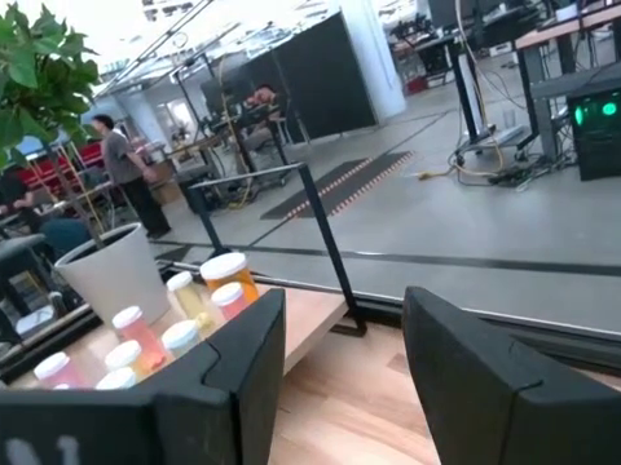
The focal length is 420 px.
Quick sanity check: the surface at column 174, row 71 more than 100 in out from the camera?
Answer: Yes.
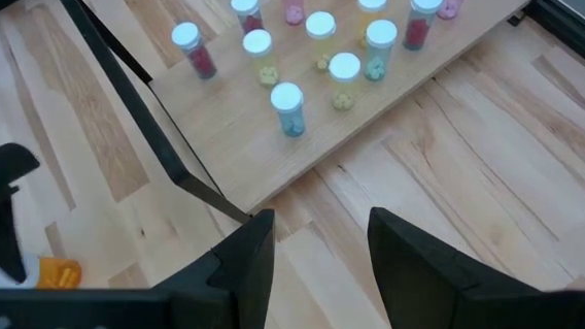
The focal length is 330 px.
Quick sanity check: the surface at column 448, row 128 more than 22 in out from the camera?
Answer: No.
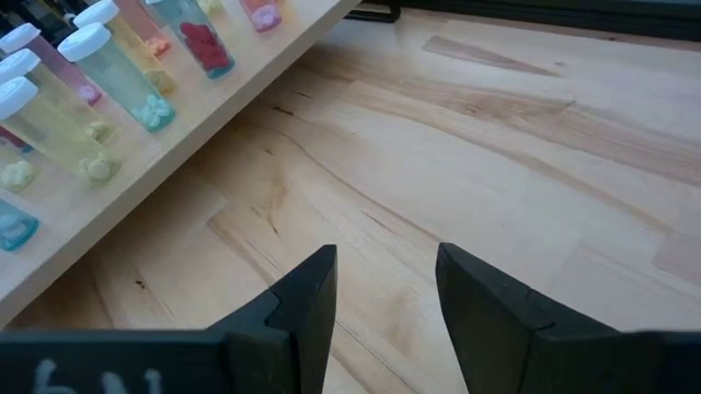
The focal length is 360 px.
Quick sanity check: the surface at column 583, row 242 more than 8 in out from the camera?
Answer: No.
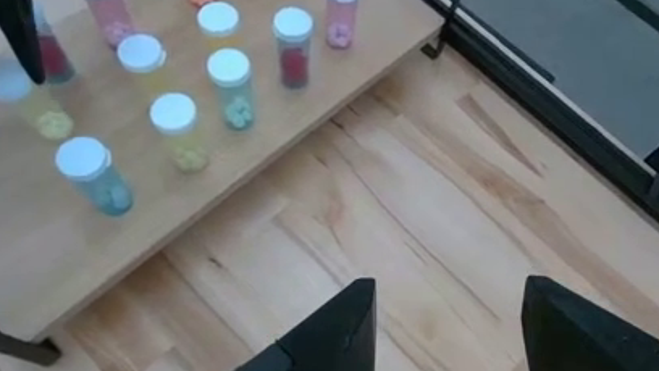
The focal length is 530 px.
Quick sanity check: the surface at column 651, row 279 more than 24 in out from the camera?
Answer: No.
